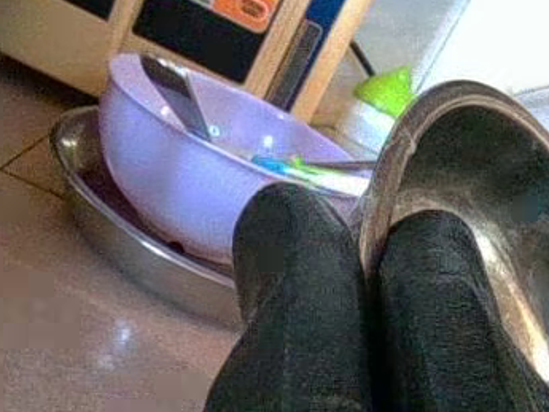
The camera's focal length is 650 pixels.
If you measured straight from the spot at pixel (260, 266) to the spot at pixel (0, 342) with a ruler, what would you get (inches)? 6.0
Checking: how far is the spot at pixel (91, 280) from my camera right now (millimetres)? 260
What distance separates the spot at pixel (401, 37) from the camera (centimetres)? 53.9
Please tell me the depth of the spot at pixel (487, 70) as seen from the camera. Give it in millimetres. 548
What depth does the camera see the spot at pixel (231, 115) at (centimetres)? 36.9
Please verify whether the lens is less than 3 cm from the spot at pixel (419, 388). No.
